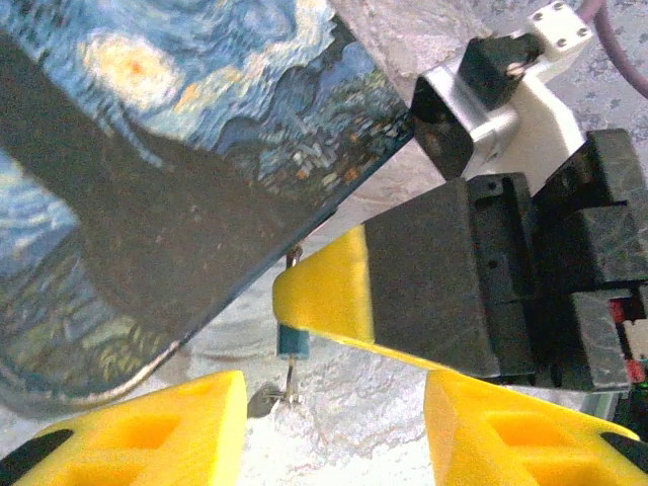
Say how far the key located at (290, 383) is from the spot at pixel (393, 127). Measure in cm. Approx. 11.4 cm
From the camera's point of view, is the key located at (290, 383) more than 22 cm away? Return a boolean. False
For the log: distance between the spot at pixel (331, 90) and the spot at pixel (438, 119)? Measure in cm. Approx. 4.7 cm
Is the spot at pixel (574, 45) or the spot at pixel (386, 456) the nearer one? The spot at pixel (574, 45)
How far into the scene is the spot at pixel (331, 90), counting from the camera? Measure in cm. Approx. 14.4 cm
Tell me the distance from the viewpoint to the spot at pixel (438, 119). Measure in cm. Approx. 16.2 cm
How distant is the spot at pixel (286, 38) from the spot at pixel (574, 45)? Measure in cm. Approx. 10.9 cm
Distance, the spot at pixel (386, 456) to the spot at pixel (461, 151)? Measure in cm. Approx. 14.5 cm
